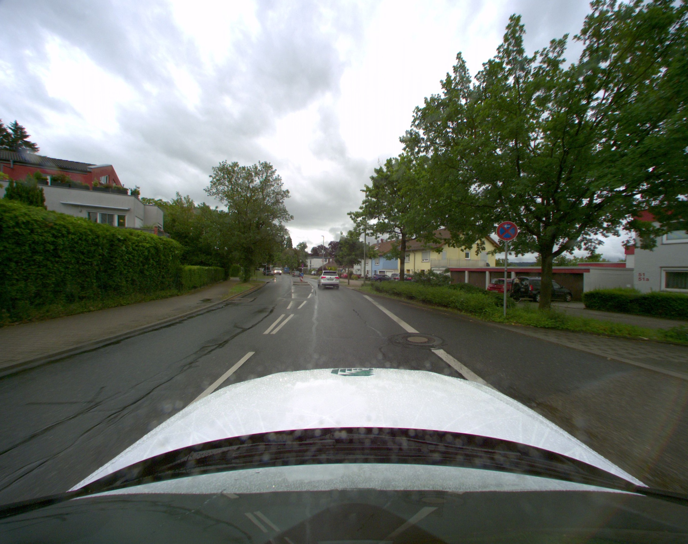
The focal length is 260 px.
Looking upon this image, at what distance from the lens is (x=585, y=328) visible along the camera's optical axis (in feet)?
23.9

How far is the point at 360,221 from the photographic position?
69.2 feet

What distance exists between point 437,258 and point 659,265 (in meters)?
20.5

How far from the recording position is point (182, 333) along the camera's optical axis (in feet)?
21.4

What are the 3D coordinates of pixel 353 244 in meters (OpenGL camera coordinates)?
(0.59, 3.08, -30.57)

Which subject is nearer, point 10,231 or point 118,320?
point 10,231

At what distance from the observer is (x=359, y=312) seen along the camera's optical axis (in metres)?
9.50

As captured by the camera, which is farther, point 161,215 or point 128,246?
point 161,215

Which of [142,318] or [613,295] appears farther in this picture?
[613,295]

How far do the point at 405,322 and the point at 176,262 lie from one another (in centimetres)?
1347

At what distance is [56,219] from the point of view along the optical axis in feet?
25.0

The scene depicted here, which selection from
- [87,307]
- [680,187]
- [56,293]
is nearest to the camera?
[680,187]

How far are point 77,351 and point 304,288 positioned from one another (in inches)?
747

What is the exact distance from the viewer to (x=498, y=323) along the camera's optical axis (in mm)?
7172

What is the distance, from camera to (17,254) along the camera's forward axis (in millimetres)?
6695

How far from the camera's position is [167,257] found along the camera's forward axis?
44.0 ft

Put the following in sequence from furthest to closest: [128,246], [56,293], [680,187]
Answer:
[128,246] > [56,293] > [680,187]

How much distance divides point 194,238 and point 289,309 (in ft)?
93.5

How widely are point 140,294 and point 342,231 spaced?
21702 mm

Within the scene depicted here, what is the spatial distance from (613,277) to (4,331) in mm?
29972

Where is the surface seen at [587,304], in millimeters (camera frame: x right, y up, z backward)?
(13177, -1871, -14228)

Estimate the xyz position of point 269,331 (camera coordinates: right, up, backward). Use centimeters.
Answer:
(-204, -154, -659)

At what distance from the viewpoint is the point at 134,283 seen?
1162 cm
